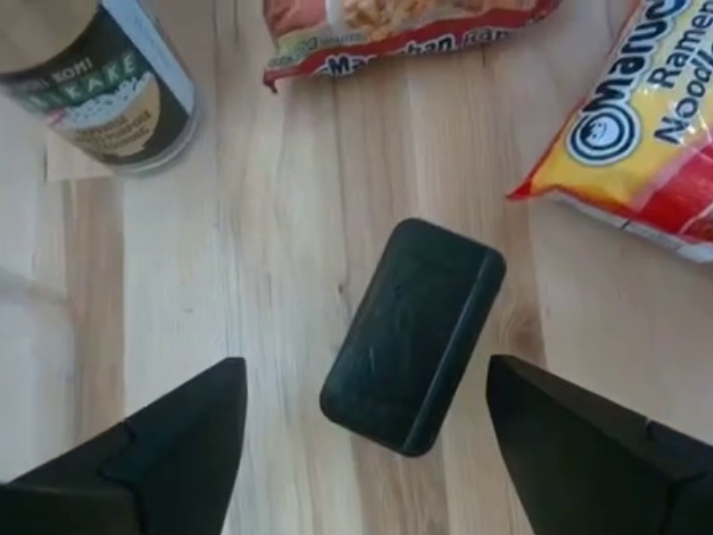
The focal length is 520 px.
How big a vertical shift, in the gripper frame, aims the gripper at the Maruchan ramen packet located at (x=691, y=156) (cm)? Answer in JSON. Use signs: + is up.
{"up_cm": 4.0}
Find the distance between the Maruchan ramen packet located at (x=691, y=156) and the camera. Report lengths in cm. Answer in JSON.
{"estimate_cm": 16.7}
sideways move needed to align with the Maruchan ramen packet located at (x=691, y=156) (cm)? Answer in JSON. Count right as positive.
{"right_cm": 10.9}
